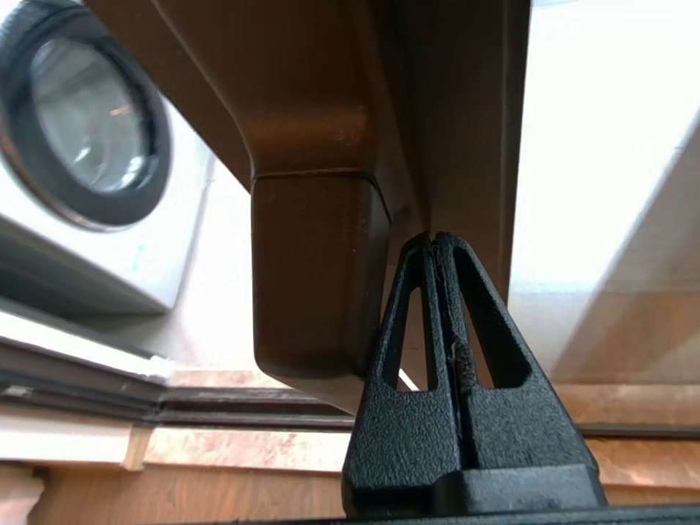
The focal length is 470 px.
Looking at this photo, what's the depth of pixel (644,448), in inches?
Around 38.2 in
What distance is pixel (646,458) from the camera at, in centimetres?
Around 95.9 cm
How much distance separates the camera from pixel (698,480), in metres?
Around 0.910 m
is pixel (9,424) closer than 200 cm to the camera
Yes
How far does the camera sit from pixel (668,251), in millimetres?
Around 1030 mm
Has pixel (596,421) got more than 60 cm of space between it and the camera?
Yes
